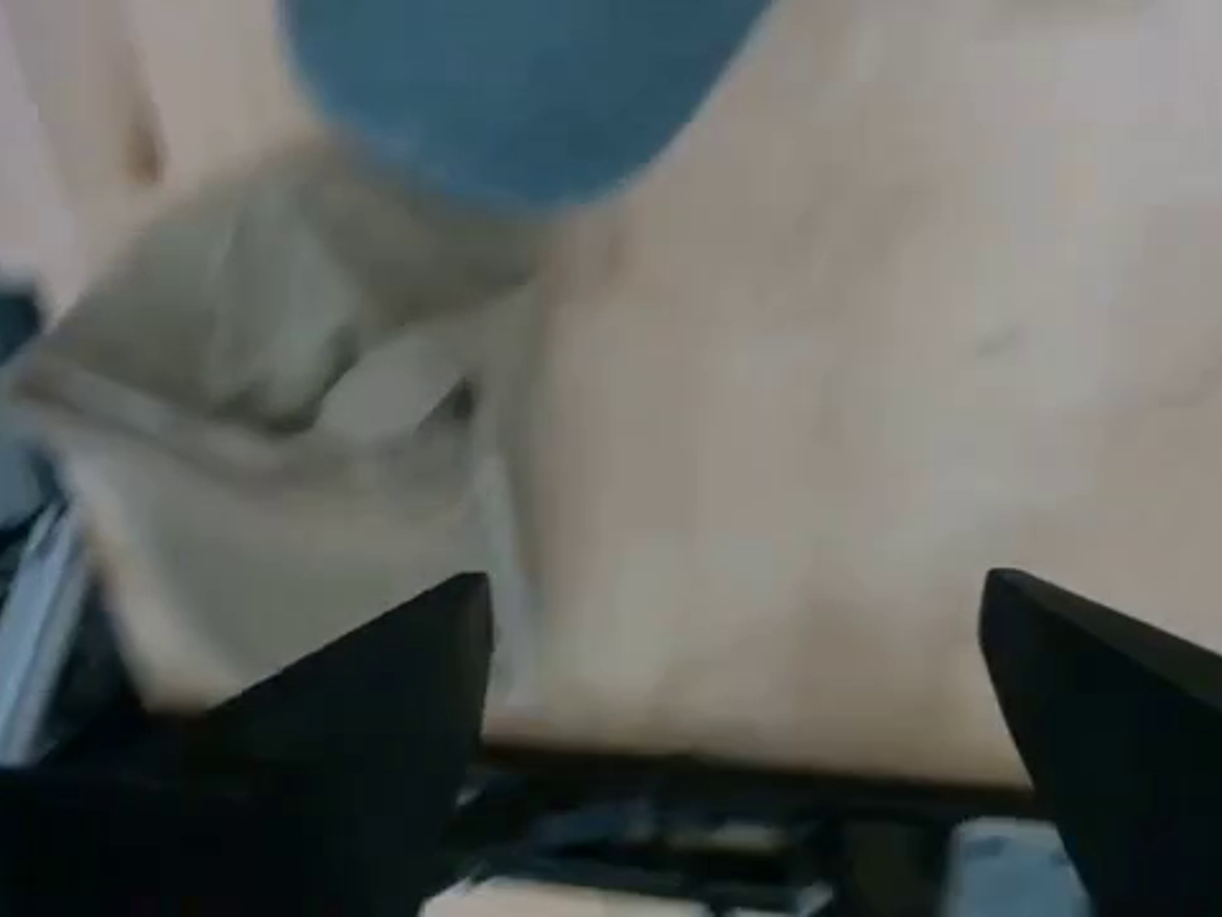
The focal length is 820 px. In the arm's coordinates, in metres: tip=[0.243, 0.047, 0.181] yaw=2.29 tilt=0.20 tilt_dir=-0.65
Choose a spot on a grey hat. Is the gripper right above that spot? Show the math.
Grey hat: pixel (515, 100)
Where the gripper would land: (794, 306)
Error right in the image ≈ -0.080 m
Error up in the image ≈ 0.065 m
Image right, in the arm's axes = (cos(yaw), sin(yaw)) = (cos(2.29), sin(2.29)) = (-0.659, 0.752)
Image up, in the arm's axes = (-sin(yaw), cos(yaw)) = (-0.752, -0.659)
Move = error right * image right + error up * image up = -0.080 * (-0.659, 0.752) + 0.065 * (-0.752, -0.659) = (0.004, -0.103) m
Target = tip + move = (0.243, 0.047) + (0.004, -0.103) = (0.247, -0.056) m
Distance to move = sqrt(0.004^2 + (-0.103)^2) = 0.103 m
Lined up (within 0.02 m)? 0.103 >= 0.02, so no
